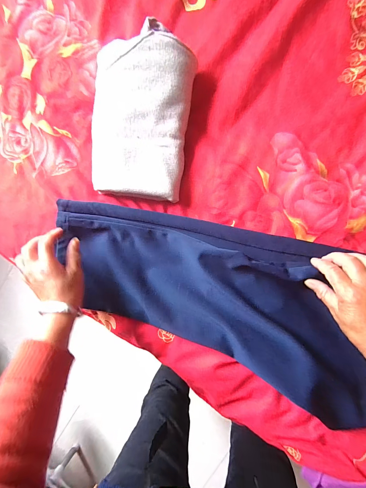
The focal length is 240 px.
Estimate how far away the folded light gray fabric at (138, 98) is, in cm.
40.1
